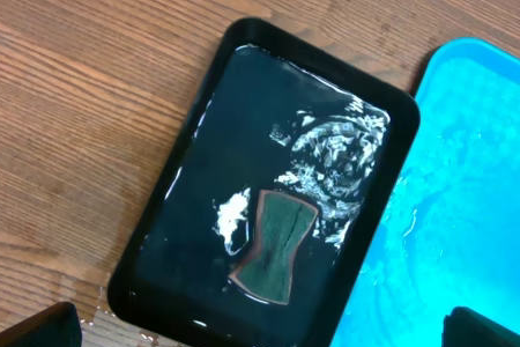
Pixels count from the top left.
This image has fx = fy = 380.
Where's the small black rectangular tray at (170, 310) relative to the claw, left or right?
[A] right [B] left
[B] left
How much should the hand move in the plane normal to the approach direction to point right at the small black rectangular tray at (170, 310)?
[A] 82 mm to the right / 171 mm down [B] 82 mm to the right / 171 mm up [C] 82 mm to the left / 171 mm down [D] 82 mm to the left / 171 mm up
[C] 82 mm to the left / 171 mm down
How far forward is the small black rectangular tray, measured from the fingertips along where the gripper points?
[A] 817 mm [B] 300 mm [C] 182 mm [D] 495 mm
[C] 182 mm
